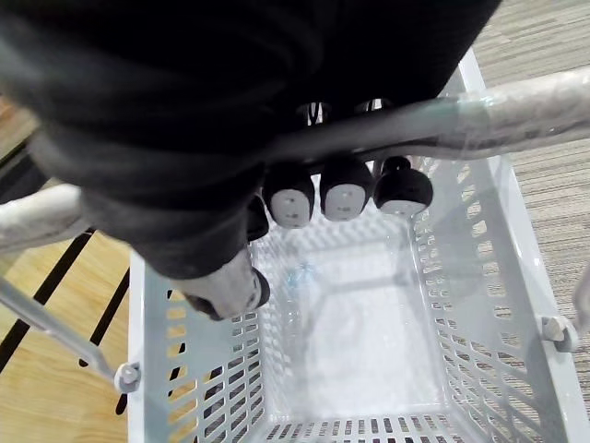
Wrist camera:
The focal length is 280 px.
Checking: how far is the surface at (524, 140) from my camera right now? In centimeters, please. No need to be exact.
about 6cm

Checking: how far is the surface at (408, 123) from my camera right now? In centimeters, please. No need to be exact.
about 7cm

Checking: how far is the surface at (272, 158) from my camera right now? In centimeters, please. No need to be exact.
about 8cm

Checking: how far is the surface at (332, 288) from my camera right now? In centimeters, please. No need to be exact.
about 34cm

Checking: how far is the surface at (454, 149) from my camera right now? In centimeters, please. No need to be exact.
about 7cm

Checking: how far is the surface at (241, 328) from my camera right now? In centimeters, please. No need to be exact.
about 29cm

